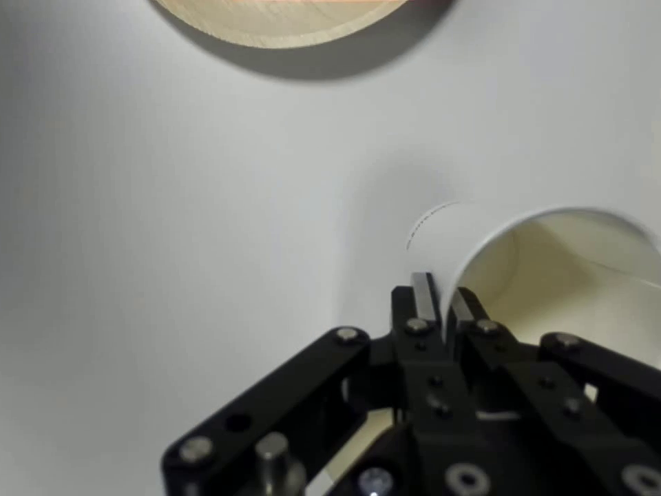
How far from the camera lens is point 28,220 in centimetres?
33.0

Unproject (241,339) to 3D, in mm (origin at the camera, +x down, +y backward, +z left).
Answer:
(68, -351, 66)

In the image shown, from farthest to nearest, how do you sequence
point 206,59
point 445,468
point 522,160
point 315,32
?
point 522,160, point 206,59, point 315,32, point 445,468

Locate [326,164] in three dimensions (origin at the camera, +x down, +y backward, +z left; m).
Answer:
(-0.060, -0.338, 0.003)

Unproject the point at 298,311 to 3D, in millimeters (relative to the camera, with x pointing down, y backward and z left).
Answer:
(47, -351, 24)

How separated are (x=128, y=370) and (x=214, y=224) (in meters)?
0.126

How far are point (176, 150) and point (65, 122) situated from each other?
0.076 metres

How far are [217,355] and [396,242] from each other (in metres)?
0.157

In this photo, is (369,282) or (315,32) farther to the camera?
(369,282)

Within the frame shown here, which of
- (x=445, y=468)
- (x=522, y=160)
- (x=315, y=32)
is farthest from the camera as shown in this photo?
(x=522, y=160)

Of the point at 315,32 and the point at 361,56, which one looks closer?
the point at 315,32

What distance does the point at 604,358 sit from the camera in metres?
0.114

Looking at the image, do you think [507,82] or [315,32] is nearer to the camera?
[315,32]

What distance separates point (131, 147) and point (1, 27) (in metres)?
0.111

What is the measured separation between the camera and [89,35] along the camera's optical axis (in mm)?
318

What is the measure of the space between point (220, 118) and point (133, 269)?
0.406 ft

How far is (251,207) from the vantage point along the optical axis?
33.9 cm

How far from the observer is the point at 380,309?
0.355m

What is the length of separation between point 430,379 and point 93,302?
1.011 feet

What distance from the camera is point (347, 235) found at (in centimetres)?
34.6

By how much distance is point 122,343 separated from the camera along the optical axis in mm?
346

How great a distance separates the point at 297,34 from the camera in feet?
0.995

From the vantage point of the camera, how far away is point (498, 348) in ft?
0.398
